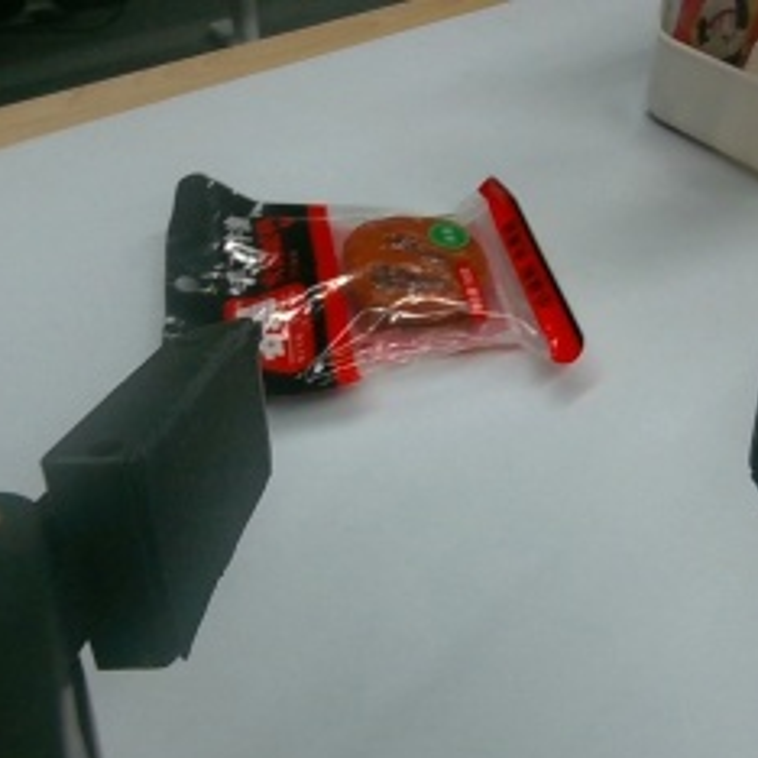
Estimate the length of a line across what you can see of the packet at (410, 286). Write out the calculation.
Actual span ≈ 15.1 cm
Endpoints: (166, 284), (558, 288)
Span in pixels = √((558 - 166)² + (288 - 284)²) = 392 px
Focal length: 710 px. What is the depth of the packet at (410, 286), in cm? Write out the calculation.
Distance = focal length · actual span / span in pixels = 710 · 15.1 / 392 = 27.3 cm
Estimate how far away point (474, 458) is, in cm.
24.9
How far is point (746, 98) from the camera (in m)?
0.365
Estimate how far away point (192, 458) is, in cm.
8.2
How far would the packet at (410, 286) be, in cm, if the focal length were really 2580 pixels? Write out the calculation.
Distance = focal length · actual span / span in pixels = 2580 · 15.1 / 392 = 99.4 cm
